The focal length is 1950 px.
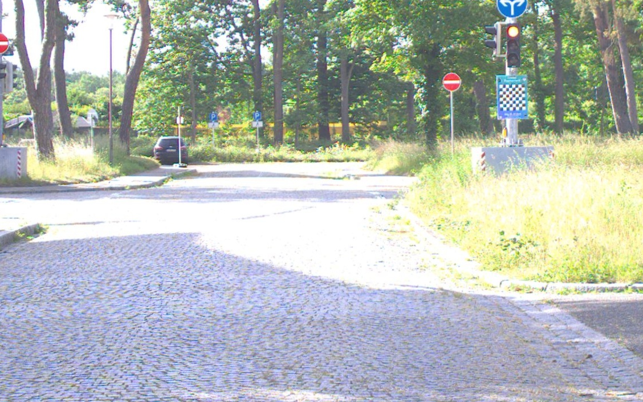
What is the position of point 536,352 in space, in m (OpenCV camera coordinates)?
(1.49, 1.05, 13.63)

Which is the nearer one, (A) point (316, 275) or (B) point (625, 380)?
(B) point (625, 380)

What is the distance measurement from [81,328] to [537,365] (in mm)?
3745

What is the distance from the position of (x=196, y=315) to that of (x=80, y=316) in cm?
94

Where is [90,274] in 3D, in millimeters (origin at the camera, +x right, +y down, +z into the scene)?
(-2456, 774, 20807)

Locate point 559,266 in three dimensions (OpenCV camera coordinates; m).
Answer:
(2.47, 0.67, 20.29)

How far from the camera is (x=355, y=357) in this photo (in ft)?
42.5

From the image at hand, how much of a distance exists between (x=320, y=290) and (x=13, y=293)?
2.96m

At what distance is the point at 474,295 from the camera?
18.0 meters

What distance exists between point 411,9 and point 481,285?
164 ft

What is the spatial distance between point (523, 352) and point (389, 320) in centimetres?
195

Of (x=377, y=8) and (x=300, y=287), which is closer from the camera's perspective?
(x=300, y=287)

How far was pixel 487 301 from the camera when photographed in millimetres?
17732

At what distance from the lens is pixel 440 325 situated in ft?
50.1

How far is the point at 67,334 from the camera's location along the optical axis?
1439 centimetres

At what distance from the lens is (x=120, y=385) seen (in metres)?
11.5

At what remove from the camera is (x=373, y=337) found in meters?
14.2

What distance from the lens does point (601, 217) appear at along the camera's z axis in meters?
22.2

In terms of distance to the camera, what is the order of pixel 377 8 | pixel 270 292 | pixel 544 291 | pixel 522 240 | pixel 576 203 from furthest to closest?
1. pixel 377 8
2. pixel 576 203
3. pixel 522 240
4. pixel 544 291
5. pixel 270 292

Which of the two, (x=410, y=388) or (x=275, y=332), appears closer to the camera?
(x=410, y=388)

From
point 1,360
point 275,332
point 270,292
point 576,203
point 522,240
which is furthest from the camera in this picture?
point 576,203

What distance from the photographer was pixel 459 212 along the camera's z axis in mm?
29319

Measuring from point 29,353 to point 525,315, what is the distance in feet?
16.4
